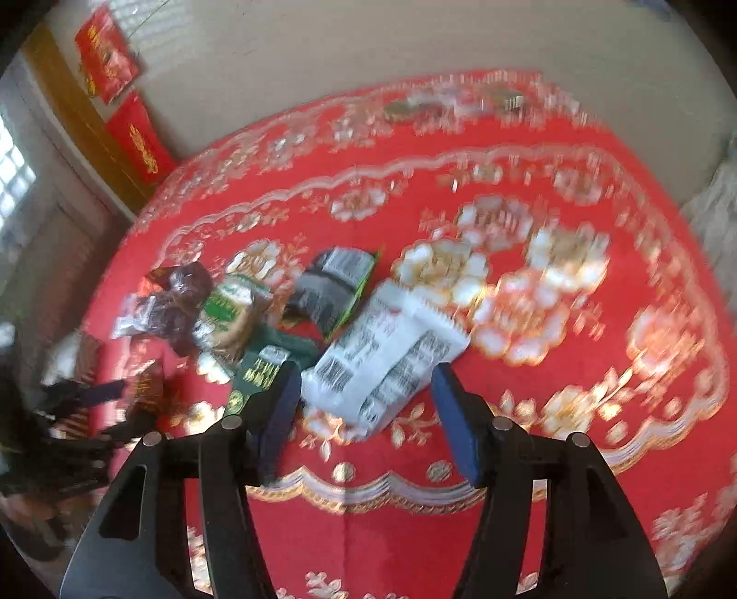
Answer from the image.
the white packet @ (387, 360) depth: 0.141 metres
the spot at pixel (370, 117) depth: 0.324 metres
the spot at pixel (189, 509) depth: 0.131 metres
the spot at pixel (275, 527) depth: 0.118 metres
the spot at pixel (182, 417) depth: 0.170 metres
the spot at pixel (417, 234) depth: 0.195 metres
